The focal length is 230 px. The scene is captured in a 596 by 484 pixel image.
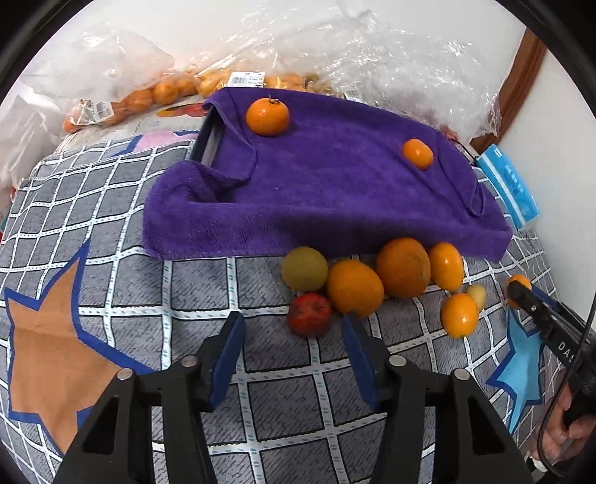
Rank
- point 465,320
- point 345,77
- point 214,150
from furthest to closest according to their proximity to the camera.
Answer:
point 345,77 > point 214,150 > point 465,320

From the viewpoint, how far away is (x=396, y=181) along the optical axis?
21.3cm

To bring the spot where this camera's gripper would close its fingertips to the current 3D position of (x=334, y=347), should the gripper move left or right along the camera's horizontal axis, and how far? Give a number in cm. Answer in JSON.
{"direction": "right", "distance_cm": 2.4}

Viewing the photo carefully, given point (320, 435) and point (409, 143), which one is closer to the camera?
point (320, 435)

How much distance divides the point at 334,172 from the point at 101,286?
0.682 ft

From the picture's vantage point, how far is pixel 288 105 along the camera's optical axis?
0.229 meters

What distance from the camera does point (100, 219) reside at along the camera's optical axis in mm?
134

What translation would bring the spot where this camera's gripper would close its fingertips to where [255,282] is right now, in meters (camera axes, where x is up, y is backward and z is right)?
(0.021, -0.006, -0.023)

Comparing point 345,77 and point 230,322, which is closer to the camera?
point 230,322

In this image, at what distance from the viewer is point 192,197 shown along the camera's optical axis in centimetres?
11.8

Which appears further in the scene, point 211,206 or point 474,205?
point 474,205

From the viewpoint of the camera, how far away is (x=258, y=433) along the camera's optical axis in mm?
89

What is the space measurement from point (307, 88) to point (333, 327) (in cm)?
32.3

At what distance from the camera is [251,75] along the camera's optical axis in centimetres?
23.8

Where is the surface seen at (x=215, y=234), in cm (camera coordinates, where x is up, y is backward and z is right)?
(1.4, -12.3, -4.4)

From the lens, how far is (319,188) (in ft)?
0.598

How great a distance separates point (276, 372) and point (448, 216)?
0.227 metres

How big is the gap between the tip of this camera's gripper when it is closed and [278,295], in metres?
0.017

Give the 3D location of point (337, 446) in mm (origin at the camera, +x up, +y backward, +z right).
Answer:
(-101, -91, 24)

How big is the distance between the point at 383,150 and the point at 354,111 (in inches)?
2.65

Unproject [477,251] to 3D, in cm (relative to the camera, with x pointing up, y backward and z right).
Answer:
(0.7, -17.6, 18.5)

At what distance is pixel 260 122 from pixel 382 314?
0.196 meters

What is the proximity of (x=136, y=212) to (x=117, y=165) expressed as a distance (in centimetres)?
9.1

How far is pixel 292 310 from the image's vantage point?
0.119 m

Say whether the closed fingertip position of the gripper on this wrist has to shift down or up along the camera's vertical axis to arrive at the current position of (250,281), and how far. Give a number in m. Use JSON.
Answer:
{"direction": "up", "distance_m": 0.021}

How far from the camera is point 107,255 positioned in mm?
121

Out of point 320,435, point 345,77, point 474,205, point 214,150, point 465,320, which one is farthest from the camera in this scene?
point 345,77
